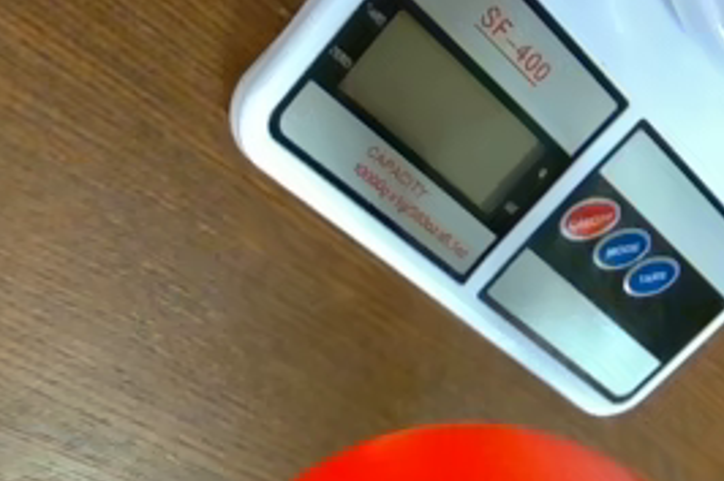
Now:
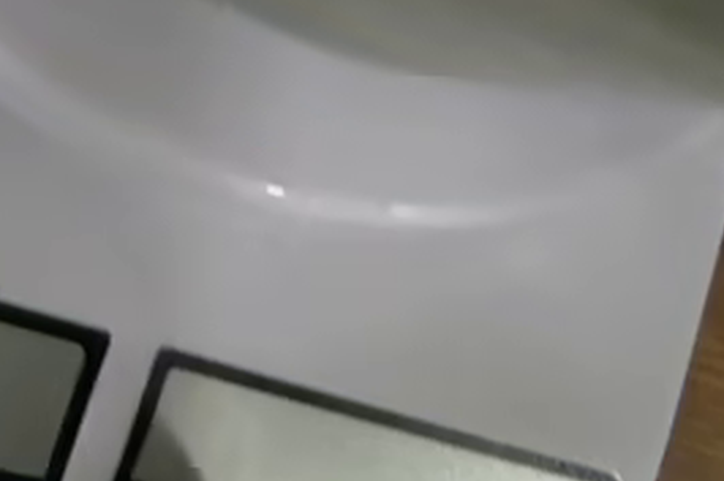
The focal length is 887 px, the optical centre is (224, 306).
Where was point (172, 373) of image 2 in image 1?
[639, 131]
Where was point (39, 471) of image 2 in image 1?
[571, 151]
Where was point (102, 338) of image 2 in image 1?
[625, 104]
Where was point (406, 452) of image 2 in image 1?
[699, 207]
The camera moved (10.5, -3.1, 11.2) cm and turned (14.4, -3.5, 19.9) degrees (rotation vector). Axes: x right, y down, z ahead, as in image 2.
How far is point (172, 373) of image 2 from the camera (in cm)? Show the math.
Same point in image 1: (639, 131)
Lens distortion: small
Without the rotation = (639, 131) rotated by (-14.4, 3.5, -19.9) degrees = (643, 212)
Disparity in x = 643 - 172 = 471 px
Pixels from centre = 643 - 224 = 419 px
Depth = (focal length * move right - pixels from centre * move ahead) / disparity = (887 * 10.5 - 419 * 11.2) / 471 = (9313.5 - 4692.8) / 471 = 4620.7 / 471 = 9.8 cm
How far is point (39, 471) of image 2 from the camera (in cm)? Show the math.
Same point in image 1: (571, 151)
Lens distortion: small
Without the rotation = (571, 151) rotated by (-14.4, 3.5, -19.9) degrees = (588, 253)
Disparity in x = 588 - 39 = 549 px
Pixels from centre = 588 - 224 = 364 px
Depth = (focal length * move right - pixels from centre * move ahead) / disparity = (887 * 10.5 - 364 * 11.2) / 549 = (9313.5 - 4076.8) / 549 = 5236.7 / 549 = 9.5 cm
